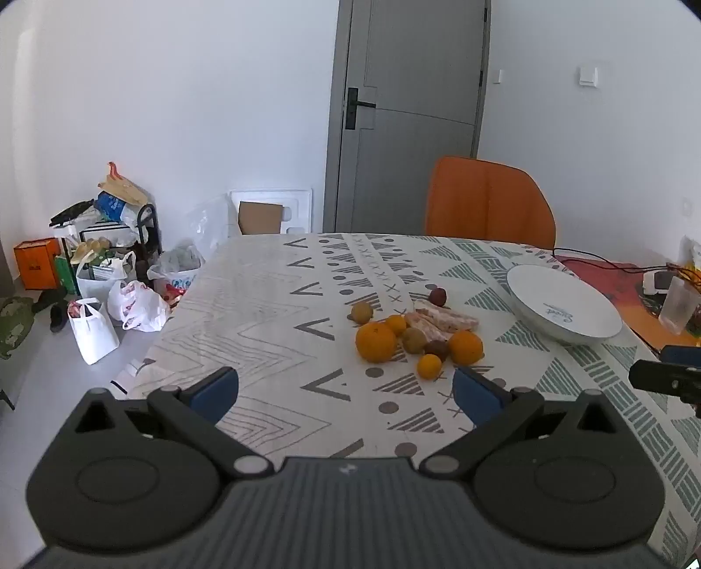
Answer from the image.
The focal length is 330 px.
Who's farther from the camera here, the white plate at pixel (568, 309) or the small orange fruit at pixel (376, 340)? white plate
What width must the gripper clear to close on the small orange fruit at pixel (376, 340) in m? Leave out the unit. 0.041
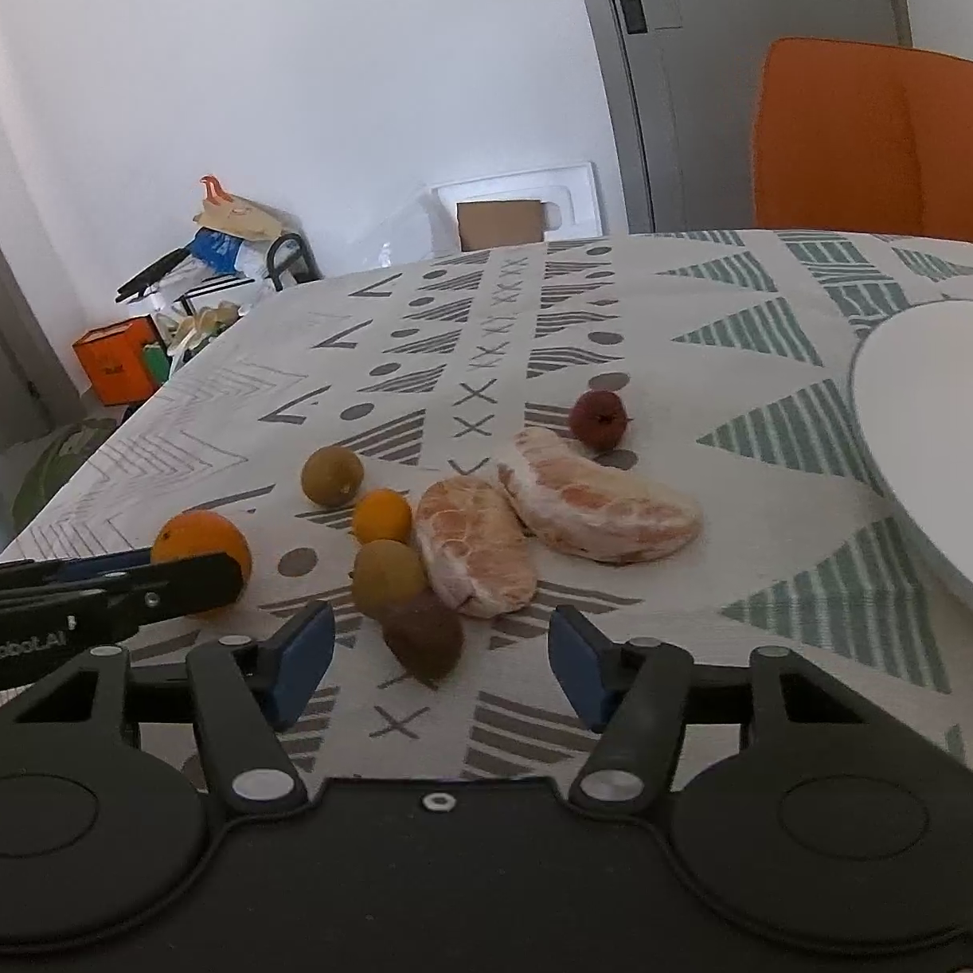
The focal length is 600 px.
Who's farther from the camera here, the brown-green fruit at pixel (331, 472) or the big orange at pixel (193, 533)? brown-green fruit
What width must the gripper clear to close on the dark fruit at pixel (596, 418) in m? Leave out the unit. 0.023
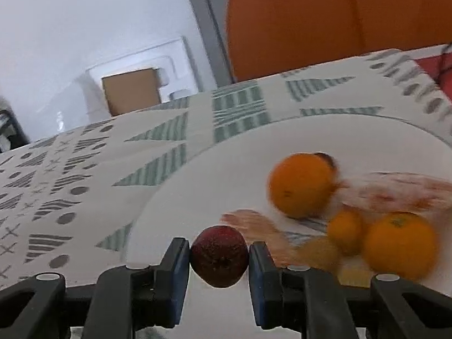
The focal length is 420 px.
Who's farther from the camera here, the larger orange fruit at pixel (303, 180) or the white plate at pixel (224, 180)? white plate
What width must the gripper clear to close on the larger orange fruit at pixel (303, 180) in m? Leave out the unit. 0.040
